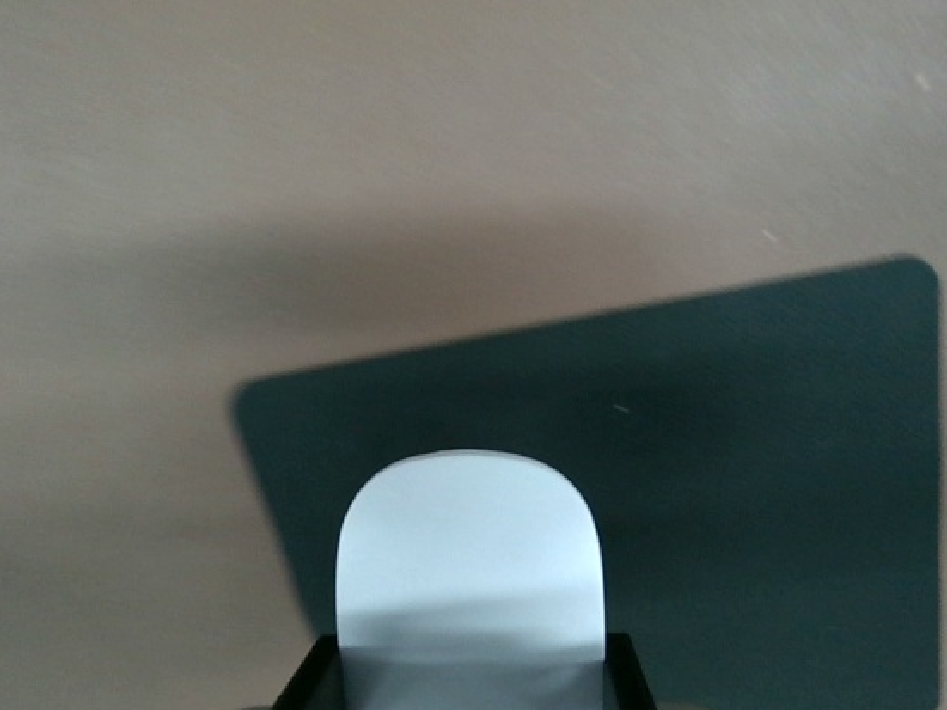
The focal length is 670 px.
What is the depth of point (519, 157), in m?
0.177
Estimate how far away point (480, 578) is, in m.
0.142
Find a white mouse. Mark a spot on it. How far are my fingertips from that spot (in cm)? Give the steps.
Where the fingertips would meet: pixel (475, 665), depth ≈ 16.4 cm
White mouse: pixel (471, 578), depth ≈ 14.2 cm
Forward = object depth − fingertip depth = 14.2 − 16.4 = -2.2 cm
Right of the fingertips ≈ 0.1 cm
Down from the fingertips ≈ -2.7 cm
Total distance = √(forward² + right² + down²) = √((-2.2)² + 0.1² + (-2.7)²) = 3.5 cm
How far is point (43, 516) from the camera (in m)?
0.222
